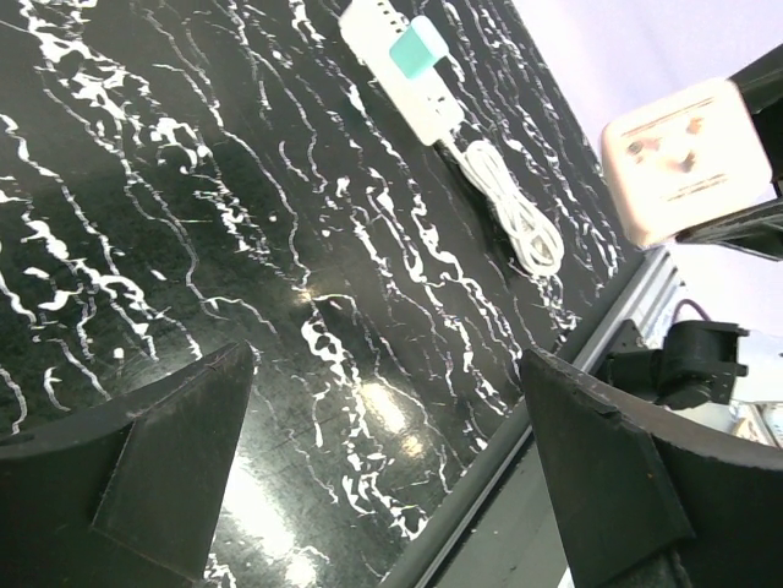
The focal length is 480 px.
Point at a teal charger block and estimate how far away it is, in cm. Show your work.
Location: (420, 48)
Edge pixels: (396, 64), (437, 31)
Size in pixels = √((437 − 396)² + (64 − 31)²) = 53 px
Actual size ≈ 5.0 cm
Distance = focal length × actual size ÷ size in pixels = 480 × 5.0 ÷ 53 = 45.3 cm
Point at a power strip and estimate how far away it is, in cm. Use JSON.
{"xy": [371, 23], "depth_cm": 47.6}
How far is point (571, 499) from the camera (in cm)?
11.0
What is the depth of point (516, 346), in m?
0.530
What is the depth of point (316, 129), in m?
0.440
